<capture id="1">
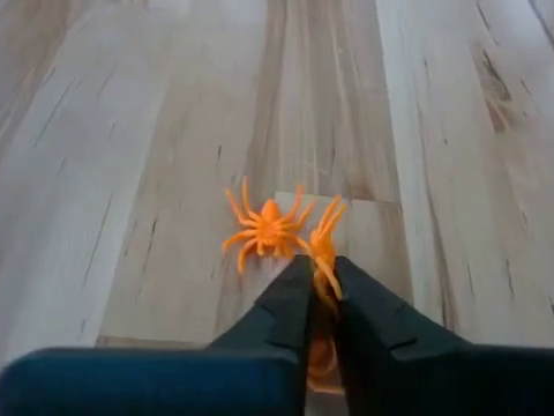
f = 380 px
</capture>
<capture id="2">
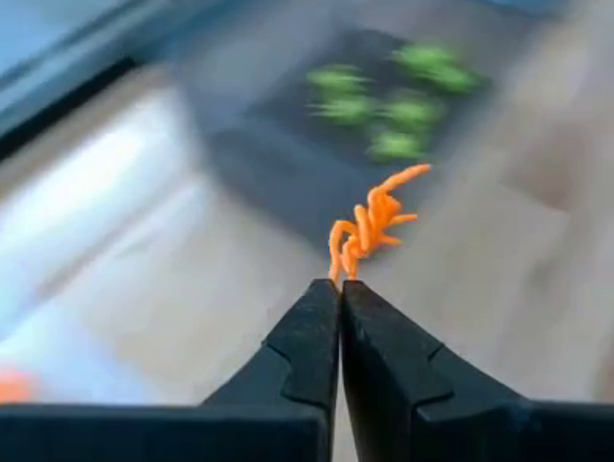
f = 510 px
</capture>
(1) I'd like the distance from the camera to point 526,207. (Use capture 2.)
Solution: approx. 11 inches
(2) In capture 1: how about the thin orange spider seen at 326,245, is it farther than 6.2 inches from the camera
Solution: no
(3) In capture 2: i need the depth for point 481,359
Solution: approx. 9 inches
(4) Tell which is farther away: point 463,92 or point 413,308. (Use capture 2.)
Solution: point 463,92
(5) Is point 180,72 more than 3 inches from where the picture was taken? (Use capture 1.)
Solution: yes
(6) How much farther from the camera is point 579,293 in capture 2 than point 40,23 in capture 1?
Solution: 4 inches
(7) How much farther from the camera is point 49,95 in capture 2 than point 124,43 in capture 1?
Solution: 6 inches
